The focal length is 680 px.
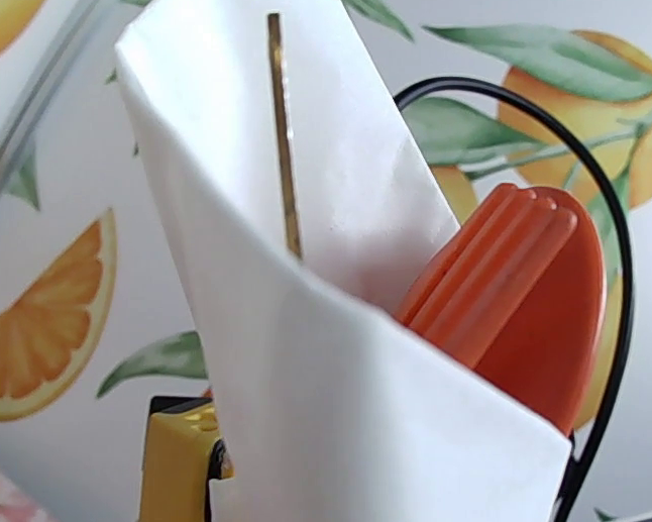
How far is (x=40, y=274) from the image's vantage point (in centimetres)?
77.2

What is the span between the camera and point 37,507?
685 millimetres

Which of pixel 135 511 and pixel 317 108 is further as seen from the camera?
pixel 135 511

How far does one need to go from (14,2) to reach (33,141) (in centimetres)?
19.2

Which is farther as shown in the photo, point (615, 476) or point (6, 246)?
point (6, 246)

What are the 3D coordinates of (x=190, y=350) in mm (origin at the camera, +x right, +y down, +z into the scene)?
(-150, 96, 735)

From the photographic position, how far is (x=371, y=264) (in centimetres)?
8.5

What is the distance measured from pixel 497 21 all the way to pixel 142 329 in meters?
0.521

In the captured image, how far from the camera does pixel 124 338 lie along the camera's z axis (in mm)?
749

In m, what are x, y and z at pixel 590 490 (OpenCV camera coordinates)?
(0.280, 0.240, 0.656)

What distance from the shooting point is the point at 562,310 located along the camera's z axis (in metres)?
0.061

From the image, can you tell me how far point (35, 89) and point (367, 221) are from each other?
798 millimetres

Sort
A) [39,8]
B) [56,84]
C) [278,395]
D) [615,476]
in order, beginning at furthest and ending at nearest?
[56,84], [39,8], [615,476], [278,395]

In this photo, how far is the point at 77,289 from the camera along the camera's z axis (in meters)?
0.762

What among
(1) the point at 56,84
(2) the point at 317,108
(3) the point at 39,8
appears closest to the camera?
(2) the point at 317,108

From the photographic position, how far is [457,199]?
70.2 centimetres

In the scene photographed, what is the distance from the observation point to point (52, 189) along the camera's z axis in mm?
776

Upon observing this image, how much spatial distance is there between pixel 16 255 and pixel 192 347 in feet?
0.866

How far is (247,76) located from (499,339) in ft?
0.123

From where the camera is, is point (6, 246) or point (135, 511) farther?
point (6, 246)

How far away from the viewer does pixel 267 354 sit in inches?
1.71

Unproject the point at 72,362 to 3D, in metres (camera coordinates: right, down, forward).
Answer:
(-0.302, 0.113, 0.758)
